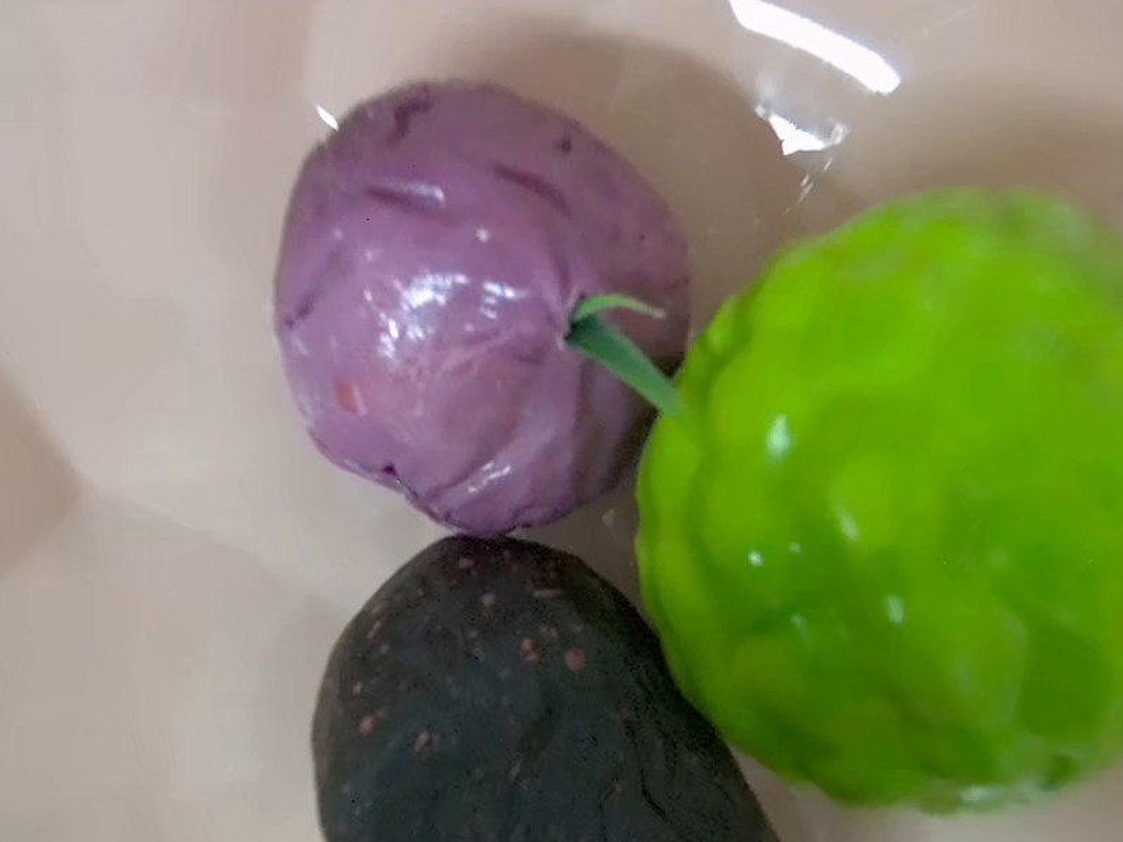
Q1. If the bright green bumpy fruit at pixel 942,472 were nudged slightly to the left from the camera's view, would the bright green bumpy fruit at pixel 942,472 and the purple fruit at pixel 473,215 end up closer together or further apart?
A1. Closer together

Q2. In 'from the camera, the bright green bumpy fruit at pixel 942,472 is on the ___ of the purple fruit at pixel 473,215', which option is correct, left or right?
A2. Right

